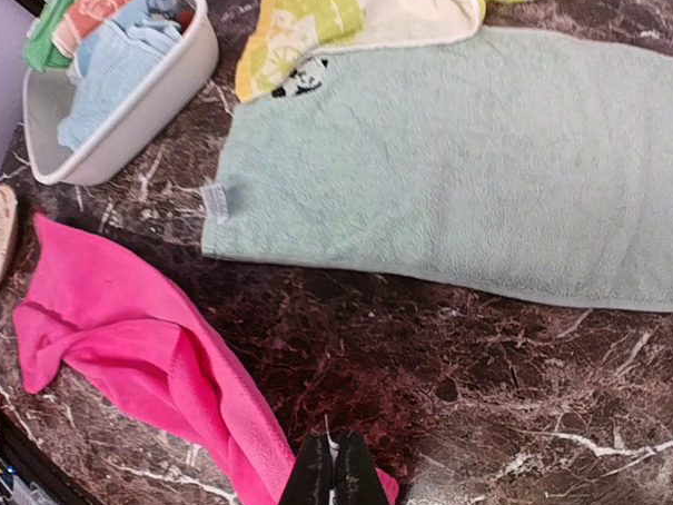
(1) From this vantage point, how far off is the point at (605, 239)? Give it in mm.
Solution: 234 mm.
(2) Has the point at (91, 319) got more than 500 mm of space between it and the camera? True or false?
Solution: False.
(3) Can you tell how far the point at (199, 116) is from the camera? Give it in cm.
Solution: 37.6 cm.
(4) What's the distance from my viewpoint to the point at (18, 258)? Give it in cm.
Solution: 43.0 cm.
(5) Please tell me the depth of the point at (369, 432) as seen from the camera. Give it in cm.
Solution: 25.8 cm.
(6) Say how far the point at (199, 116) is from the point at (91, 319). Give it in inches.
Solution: 9.6 in.
